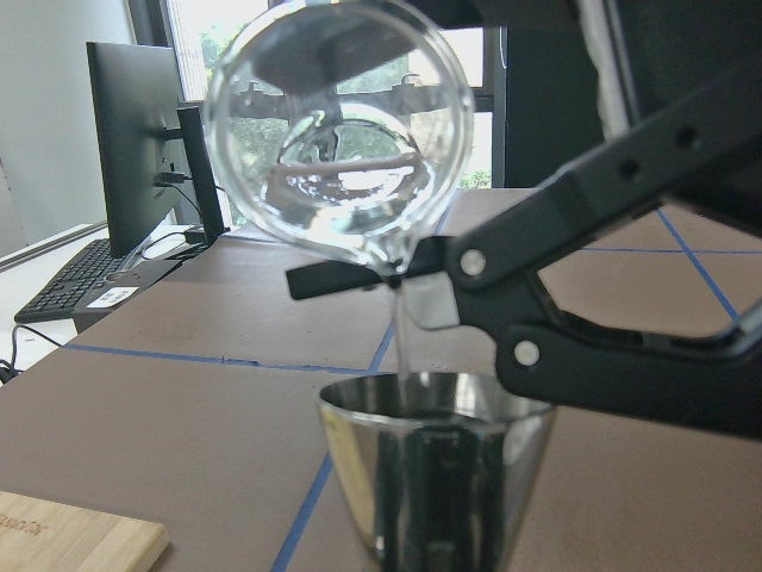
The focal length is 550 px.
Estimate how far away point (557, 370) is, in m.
0.109
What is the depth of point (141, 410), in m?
0.556
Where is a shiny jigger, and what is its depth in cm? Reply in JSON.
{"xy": [437, 452], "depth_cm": 12.9}
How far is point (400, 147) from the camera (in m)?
0.116
